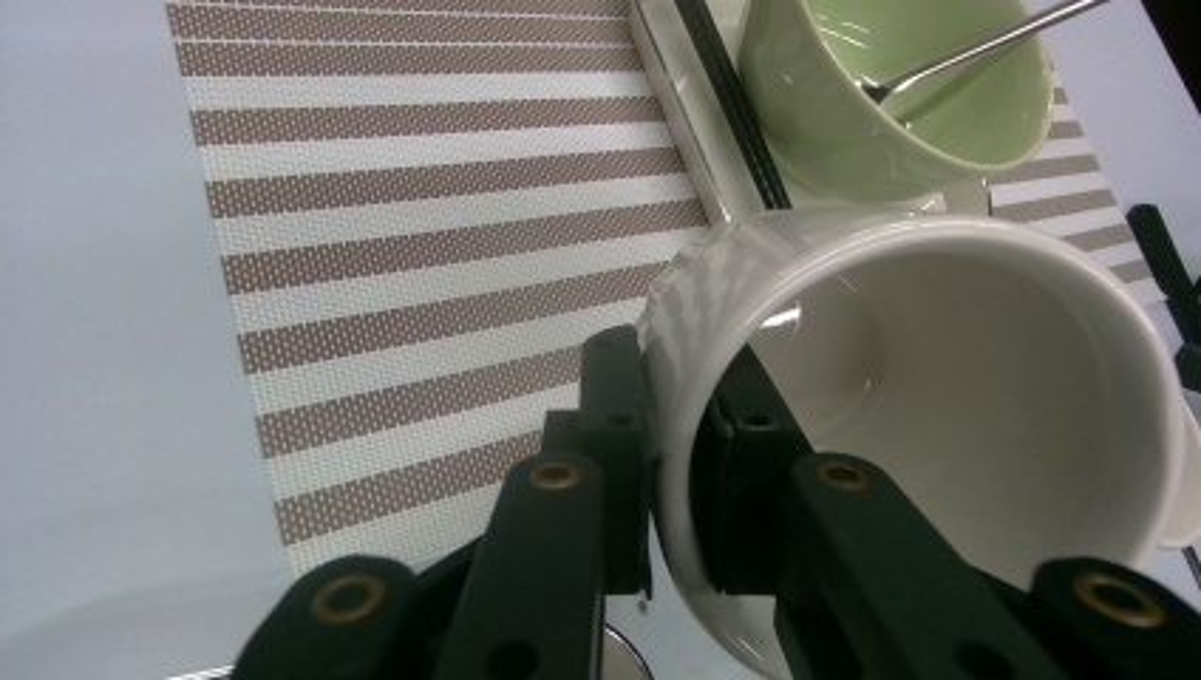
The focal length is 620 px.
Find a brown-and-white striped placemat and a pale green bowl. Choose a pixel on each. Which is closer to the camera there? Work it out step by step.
Brown-and-white striped placemat: pixel (457, 208), depth ≈ 19.7 cm
Pale green bowl: pixel (955, 128), depth ≈ 25.2 cm
Compare the depths: 19.7 < 25.2
Answer: brown-and-white striped placemat
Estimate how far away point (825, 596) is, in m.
0.06
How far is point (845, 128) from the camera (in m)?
0.20
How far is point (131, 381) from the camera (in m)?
0.15
